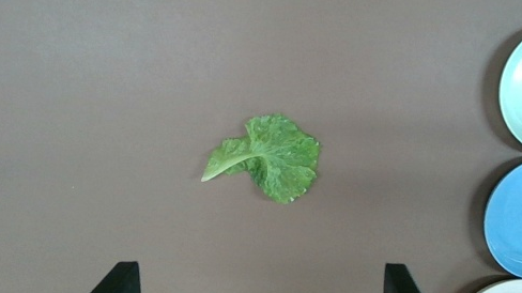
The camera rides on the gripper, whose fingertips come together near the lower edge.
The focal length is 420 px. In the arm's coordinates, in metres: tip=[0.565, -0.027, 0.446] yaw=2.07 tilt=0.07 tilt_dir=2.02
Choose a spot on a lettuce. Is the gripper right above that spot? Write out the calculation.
Lettuce: at (276, 152)
Where the gripper would land: (258, 146)
Error right in the image ≈ 0.026 m
Error up in the image ≈ -0.009 m
Image right, in the arm's axes = (cos(yaw), sin(yaw)) = (cos(2.07), sin(2.07)) = (-0.479, 0.878)
Image up, in the arm's axes = (-sin(yaw), cos(yaw)) = (-0.878, -0.479)
Move = error right * image right + error up * image up = 0.026 * (-0.479, 0.878) + (-0.009) * (-0.878, -0.479) = (-0.005, 0.027) m
Target = tip + move = (0.565, -0.027) + (-0.005, 0.027) = (0.560, 0.000) m
Distance to move = sqrt((-0.005)^2 + 0.027^2) = 0.027 m
Lined up (within 0.02 m)? 0.027 >= 0.02, so no
